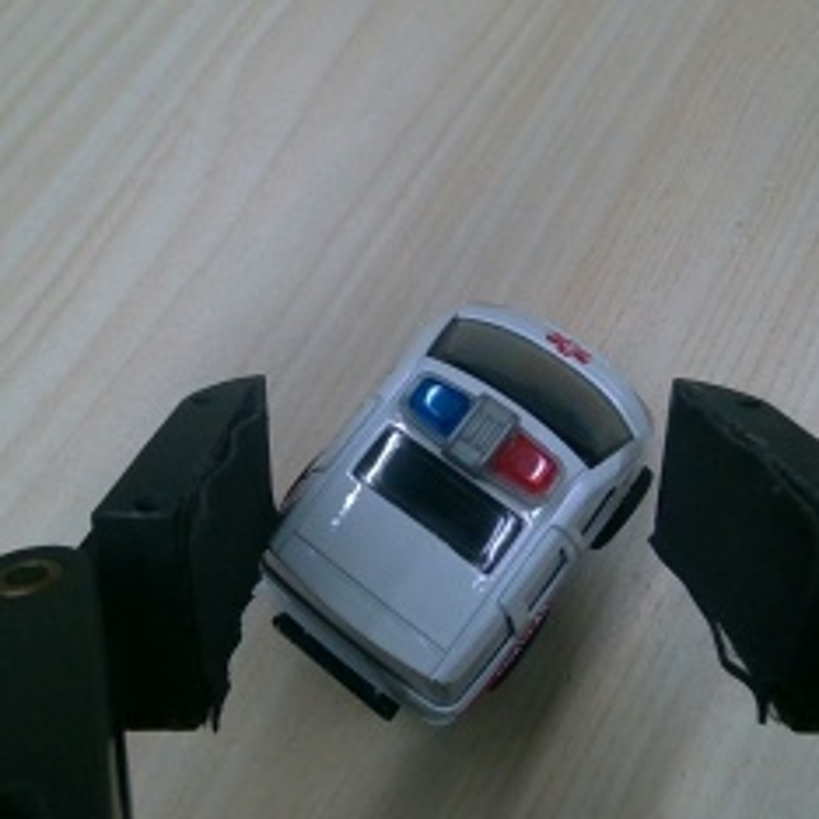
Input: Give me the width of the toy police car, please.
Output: To grasp the toy police car, the gripper must open about 3.4 centimetres.
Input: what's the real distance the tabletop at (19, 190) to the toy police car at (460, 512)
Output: The vector from the tabletop to the toy police car has a length of 11.7 centimetres.
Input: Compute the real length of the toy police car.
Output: The overall length of the toy police car works out to 5.7 centimetres.
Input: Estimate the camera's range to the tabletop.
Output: Seen from the camera, the tabletop lies at a depth of 15.3 centimetres.
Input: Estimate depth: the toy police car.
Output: The distance from the camera to the toy police car is 9.6 centimetres.
